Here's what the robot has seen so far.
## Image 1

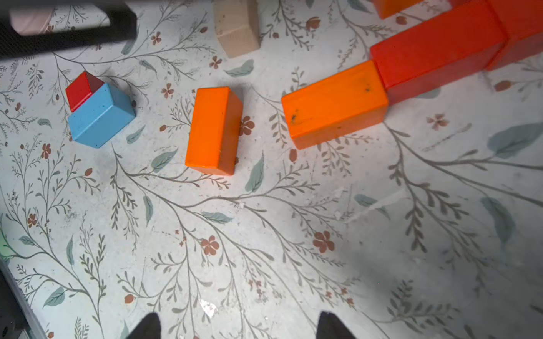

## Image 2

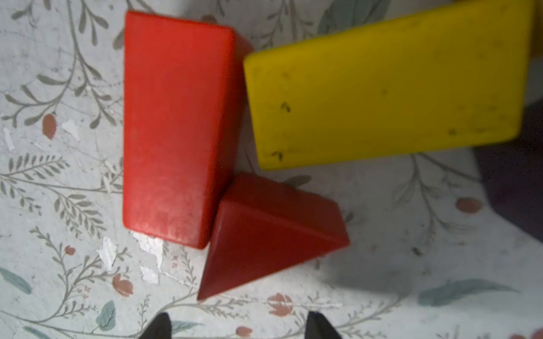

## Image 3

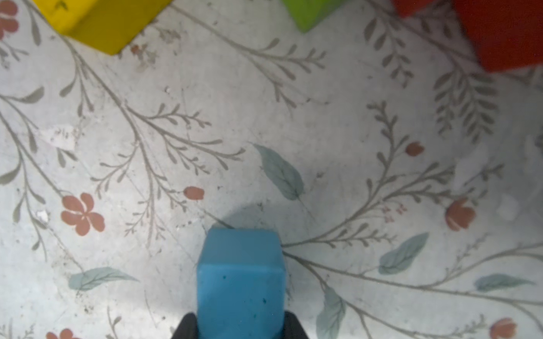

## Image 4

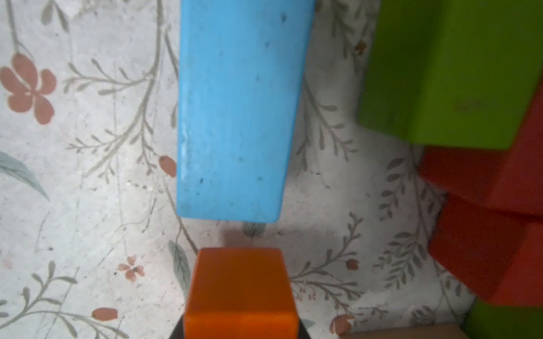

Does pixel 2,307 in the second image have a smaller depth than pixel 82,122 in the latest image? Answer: No
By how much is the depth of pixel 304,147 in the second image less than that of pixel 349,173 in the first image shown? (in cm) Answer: 11.6 centimeters
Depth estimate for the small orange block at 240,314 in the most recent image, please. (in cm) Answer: 6.6 centimeters
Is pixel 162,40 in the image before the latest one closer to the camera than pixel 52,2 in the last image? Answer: No
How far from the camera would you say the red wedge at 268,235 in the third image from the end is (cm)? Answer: 7.8 centimeters
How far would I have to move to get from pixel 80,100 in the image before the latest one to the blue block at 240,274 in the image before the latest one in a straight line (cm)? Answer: 8.5 centimeters
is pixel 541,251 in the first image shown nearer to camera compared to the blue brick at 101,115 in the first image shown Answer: Yes
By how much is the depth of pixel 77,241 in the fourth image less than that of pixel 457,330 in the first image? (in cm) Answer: 6.2 centimeters
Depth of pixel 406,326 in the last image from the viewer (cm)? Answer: 13.4 centimeters
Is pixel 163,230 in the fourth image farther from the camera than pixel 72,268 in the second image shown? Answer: No
